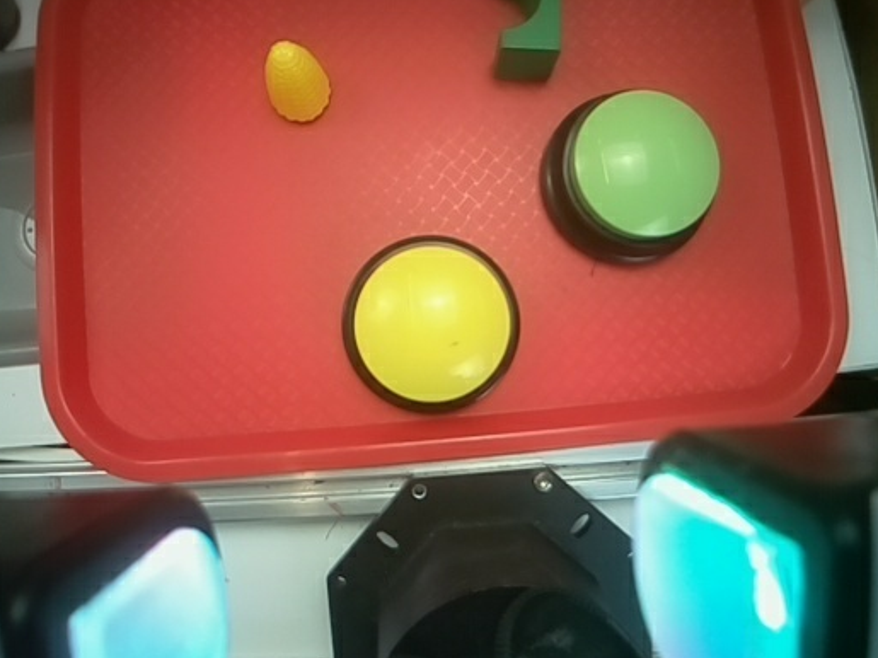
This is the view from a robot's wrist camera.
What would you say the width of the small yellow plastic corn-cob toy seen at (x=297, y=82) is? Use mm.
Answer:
~30mm
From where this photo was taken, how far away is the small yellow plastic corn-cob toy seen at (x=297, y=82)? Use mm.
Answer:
~266mm
